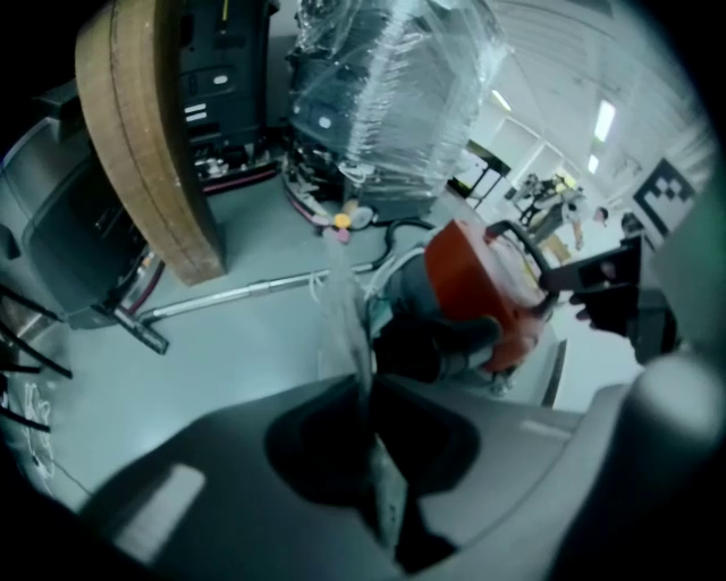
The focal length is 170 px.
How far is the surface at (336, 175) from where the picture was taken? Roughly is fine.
64 cm
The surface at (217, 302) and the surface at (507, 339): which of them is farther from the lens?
the surface at (217, 302)
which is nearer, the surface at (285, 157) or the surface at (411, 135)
the surface at (411, 135)
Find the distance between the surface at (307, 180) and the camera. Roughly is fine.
66 cm
